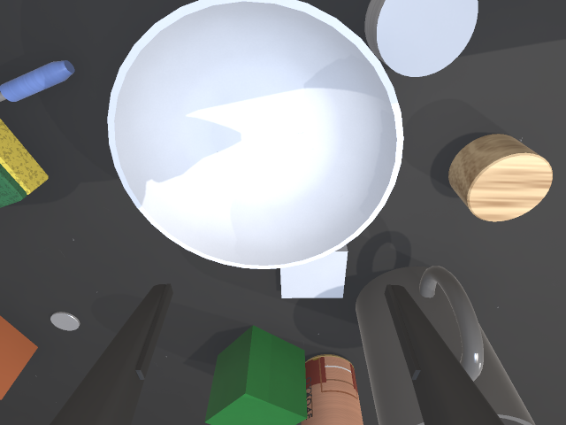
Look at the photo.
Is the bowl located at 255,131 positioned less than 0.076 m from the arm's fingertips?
No.
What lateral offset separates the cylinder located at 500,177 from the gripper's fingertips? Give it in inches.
Estimate: 4.6 in right.
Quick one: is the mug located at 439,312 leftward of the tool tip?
No.
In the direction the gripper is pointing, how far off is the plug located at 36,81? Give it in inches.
4.4 in from the fingertips.
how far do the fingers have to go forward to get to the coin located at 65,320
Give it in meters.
Around 0.115 m to go.
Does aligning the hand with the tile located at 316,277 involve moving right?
Yes.
